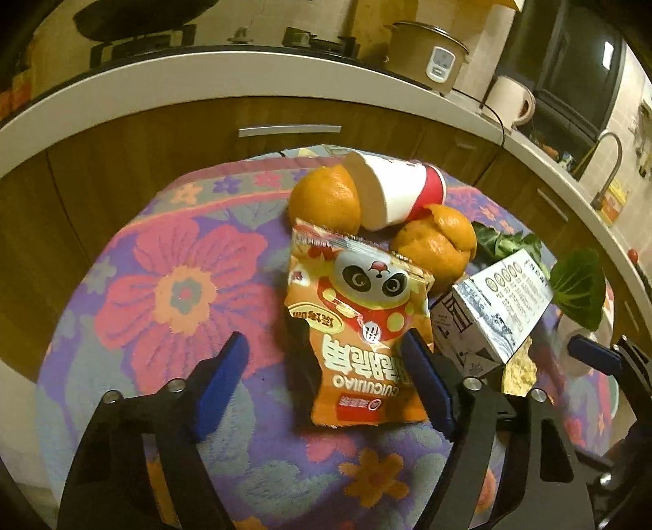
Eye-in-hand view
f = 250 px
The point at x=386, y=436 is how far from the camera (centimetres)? 10.2
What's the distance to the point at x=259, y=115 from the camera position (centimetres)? 23.5
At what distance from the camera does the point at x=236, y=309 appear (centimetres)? 13.2
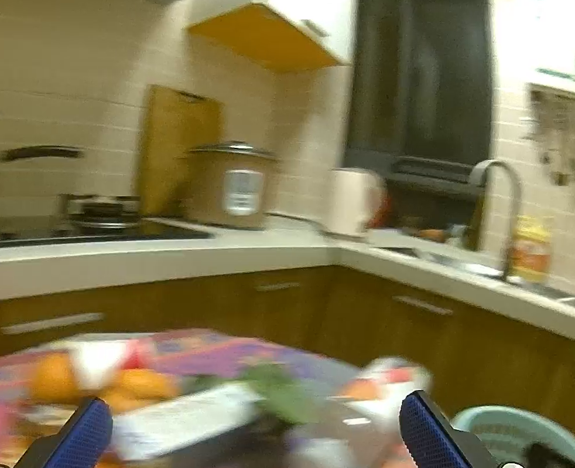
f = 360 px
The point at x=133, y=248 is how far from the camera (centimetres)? 50.4
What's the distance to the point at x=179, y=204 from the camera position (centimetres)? 105.1
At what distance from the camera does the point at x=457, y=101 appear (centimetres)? 137.2
